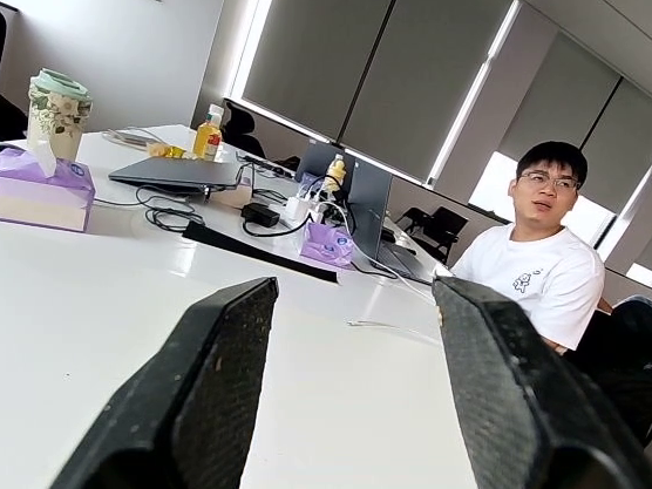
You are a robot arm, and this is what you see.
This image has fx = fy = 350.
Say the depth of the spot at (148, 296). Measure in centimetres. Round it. 41
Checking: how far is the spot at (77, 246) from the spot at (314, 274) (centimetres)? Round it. 36
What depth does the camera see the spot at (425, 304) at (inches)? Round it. 30
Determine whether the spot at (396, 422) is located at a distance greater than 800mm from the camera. No
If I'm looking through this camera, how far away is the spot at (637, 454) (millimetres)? 43
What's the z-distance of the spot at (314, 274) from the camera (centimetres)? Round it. 68
